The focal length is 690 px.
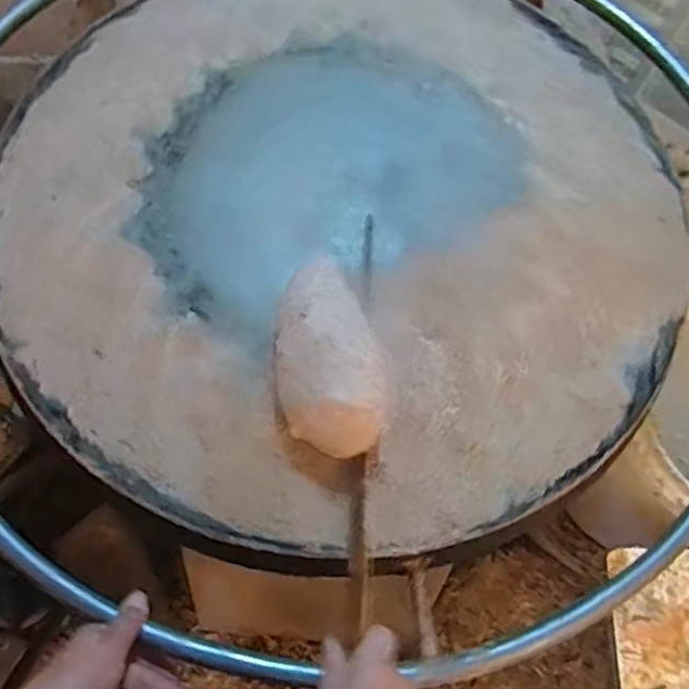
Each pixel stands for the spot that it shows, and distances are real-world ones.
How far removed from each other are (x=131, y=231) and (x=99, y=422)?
17.9 centimetres

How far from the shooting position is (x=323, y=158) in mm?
662

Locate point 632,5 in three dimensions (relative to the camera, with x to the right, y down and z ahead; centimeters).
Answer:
(37.1, -43.7, 92.5)

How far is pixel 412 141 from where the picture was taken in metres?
0.68

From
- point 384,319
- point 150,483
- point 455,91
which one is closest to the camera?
point 150,483

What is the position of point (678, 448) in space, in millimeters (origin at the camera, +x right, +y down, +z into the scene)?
(392, 124, 824)

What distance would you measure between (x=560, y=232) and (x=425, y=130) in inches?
6.55

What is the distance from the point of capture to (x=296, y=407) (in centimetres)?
51.8

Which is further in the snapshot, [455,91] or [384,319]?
[455,91]

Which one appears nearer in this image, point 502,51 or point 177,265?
point 177,265

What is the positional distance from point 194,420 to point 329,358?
125 mm

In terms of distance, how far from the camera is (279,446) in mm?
540

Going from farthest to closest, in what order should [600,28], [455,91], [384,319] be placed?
[600,28] > [455,91] > [384,319]

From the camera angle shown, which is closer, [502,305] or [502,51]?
[502,305]

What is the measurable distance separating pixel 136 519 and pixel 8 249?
73.5 centimetres

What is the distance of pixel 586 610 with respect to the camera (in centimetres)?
54.1

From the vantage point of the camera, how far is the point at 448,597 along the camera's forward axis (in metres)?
1.09

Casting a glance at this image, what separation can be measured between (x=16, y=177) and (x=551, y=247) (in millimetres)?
495

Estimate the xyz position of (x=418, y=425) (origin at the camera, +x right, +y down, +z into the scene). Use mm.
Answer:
(59, 66, 556)

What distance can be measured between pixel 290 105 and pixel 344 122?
0.06 metres

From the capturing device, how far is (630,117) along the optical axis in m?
0.70

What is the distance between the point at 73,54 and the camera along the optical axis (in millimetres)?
703

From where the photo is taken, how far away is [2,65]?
43.17 inches
